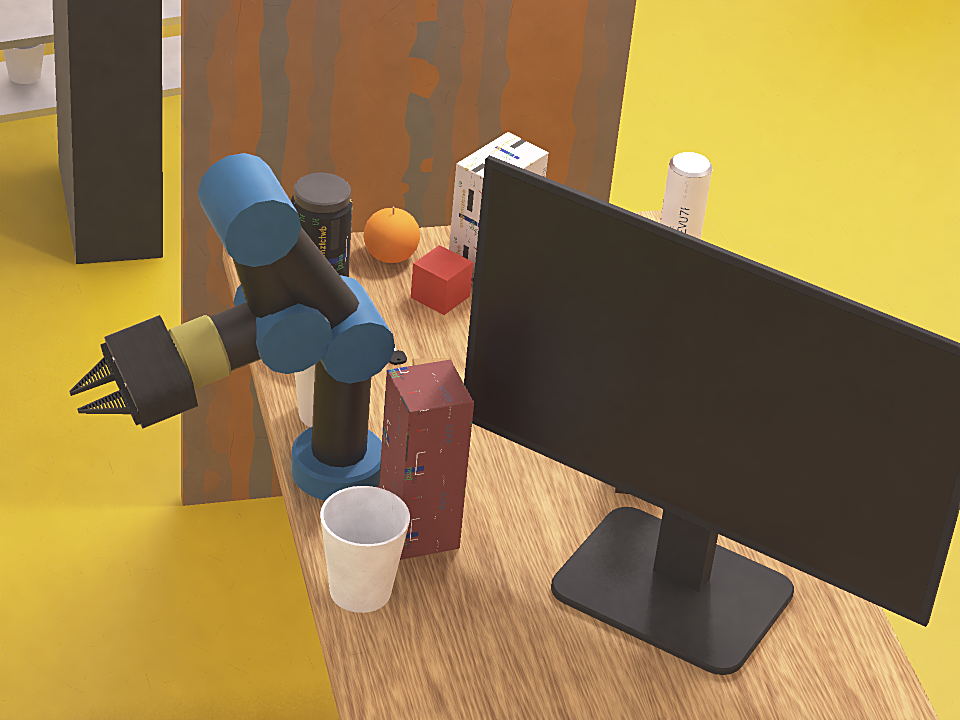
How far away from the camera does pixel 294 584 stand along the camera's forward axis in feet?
11.301

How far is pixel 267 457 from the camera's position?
3536 mm

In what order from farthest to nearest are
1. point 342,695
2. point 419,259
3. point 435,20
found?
point 435,20
point 419,259
point 342,695

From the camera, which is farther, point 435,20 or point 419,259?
point 435,20

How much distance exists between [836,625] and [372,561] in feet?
1.621

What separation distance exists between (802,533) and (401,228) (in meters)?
0.744

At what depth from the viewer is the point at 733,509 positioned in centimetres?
238.4

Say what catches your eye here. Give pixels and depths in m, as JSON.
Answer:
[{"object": "can", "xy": [686, 193], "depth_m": 2.893}, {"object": "box", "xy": [427, 452], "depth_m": 2.417}]

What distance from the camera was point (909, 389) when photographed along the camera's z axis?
219.1 centimetres

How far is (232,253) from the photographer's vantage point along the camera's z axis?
7.549ft

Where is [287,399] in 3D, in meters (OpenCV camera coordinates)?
(-0.218, 0.045, 2.693)

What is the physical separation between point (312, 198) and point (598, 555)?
56.5 cm

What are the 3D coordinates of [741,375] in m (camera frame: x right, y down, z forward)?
(0.252, 0.015, 2.289)

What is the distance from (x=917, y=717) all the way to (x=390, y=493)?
57.5 centimetres

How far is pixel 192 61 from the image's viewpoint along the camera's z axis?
3082mm

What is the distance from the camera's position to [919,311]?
160.99 inches

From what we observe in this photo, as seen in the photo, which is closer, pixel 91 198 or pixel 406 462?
pixel 406 462

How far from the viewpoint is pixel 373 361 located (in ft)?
8.078
